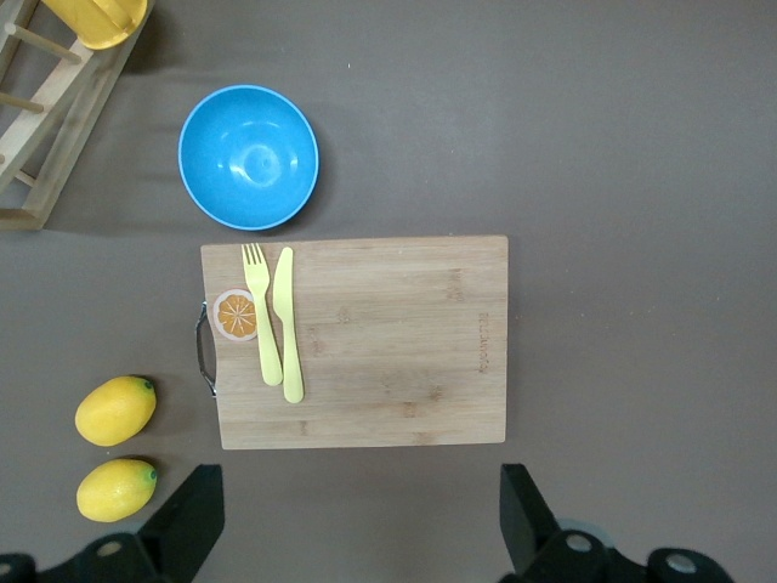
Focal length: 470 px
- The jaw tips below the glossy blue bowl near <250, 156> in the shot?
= yes
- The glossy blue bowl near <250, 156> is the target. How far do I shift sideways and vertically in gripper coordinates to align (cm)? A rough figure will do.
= left by 14 and up by 18
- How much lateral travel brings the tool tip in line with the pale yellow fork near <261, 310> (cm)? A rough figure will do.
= left by 13
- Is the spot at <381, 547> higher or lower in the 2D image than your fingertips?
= lower
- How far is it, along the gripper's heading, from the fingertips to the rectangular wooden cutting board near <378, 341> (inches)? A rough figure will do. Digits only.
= 14
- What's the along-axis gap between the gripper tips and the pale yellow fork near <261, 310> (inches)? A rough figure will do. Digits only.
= 14
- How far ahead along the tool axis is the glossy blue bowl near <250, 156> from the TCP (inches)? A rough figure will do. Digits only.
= 13
